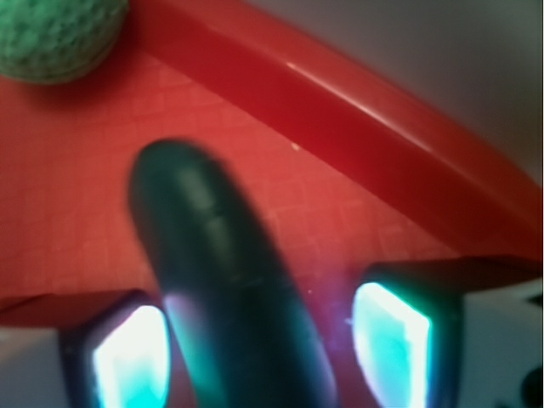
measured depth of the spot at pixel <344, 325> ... 2.5 in
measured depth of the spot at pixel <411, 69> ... 3.2 in
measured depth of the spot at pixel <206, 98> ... 3.0 in
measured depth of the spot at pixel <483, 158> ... 2.4 in
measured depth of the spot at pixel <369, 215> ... 2.9 in
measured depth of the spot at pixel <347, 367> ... 2.4 in
